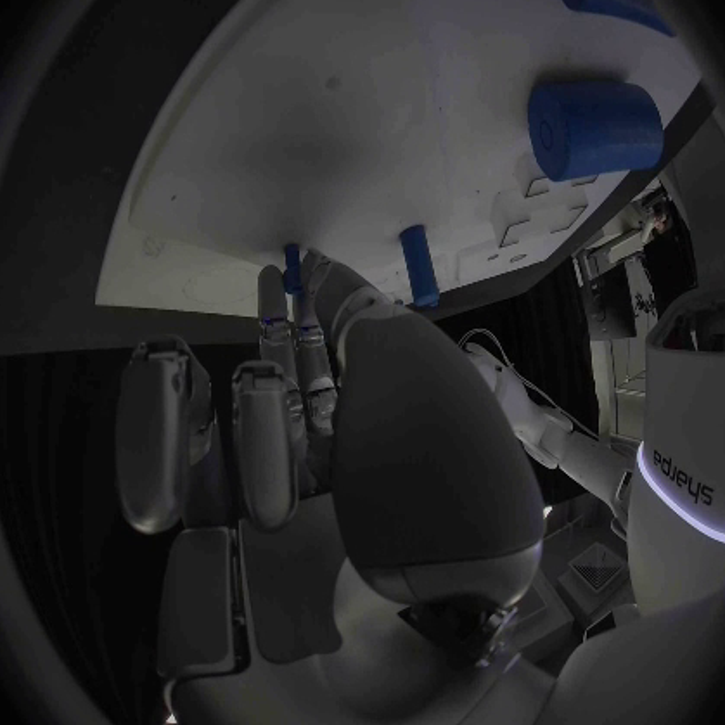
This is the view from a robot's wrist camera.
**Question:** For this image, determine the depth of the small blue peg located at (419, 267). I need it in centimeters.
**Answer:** 13.5 cm

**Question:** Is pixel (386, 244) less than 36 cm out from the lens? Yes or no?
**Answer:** yes

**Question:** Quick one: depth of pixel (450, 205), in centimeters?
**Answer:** 13.1 cm

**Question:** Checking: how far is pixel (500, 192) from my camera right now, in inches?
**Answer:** 4.8 in

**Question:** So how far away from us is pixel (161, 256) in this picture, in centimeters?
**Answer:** 9.6 cm

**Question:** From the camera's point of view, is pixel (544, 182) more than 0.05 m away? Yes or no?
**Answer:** yes

